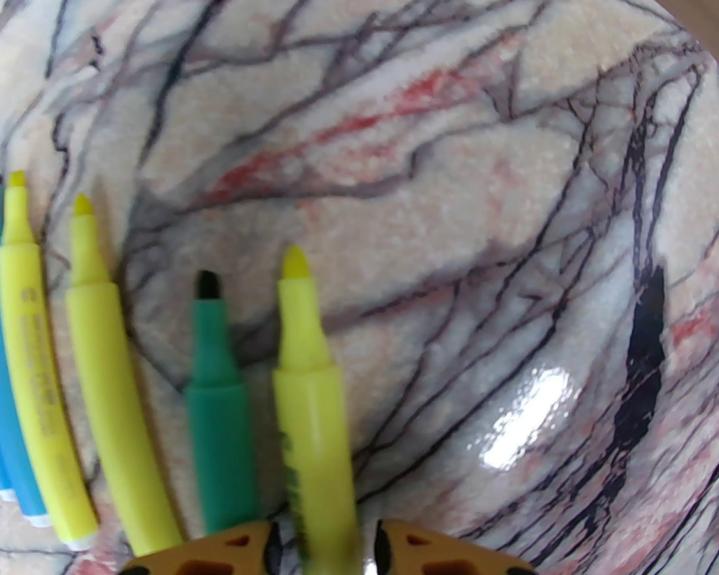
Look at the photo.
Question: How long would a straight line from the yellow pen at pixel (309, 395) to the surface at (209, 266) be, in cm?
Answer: Around 4.1 cm, point to point.

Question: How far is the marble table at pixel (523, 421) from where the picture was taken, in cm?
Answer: Around 9.6 cm.

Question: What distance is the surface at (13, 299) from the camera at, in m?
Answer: The camera is 0.093 m from the surface at (13, 299).

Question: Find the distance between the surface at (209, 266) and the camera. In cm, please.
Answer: Depth: 10.1 cm.

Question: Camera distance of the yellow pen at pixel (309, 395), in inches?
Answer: Depth: 3.4 in.

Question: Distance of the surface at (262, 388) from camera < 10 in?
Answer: Yep.

